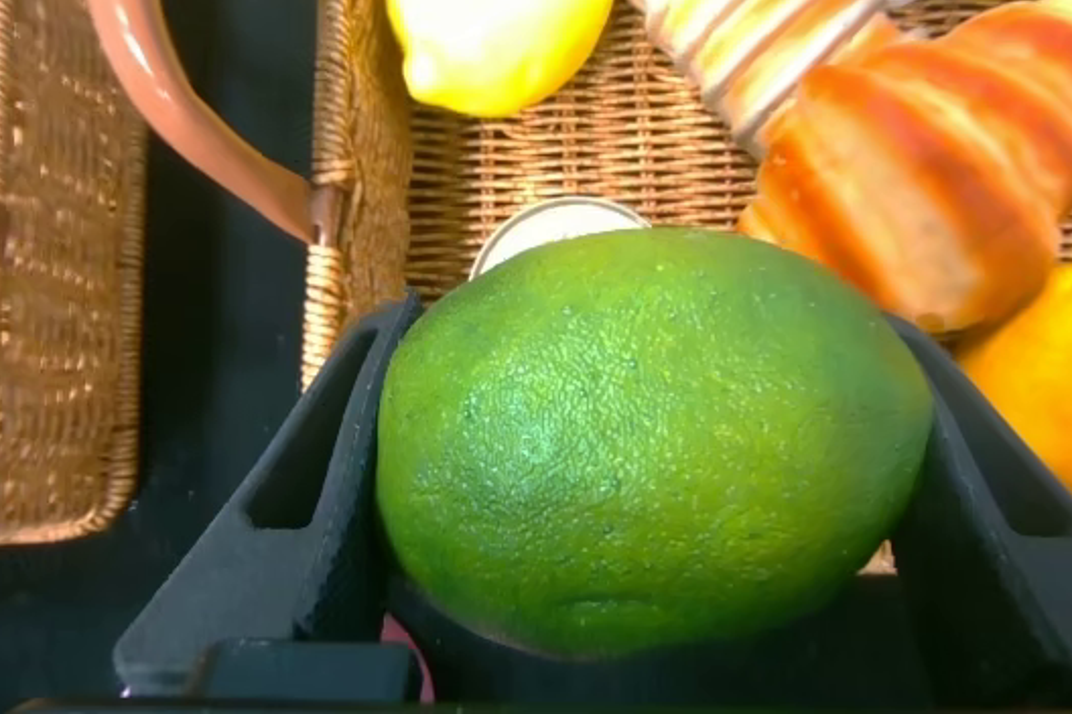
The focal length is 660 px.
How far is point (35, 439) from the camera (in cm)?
20.1
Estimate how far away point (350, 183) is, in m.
0.185
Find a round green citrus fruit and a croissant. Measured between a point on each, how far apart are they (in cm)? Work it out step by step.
Round green citrus fruit: at (646, 441), depth ≈ 7.4 cm
Croissant: at (953, 149), depth ≈ 15.8 cm
Difference across the image ≈ 10.1 cm
Depth difference = 15.8 - 7.4 = 8.4 cm
Total distance = sqrt(difference across the image^2 + depth difference^2) = sqrt(10.1^2 + 8.4^2) = 13.1 cm
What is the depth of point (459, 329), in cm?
8.9
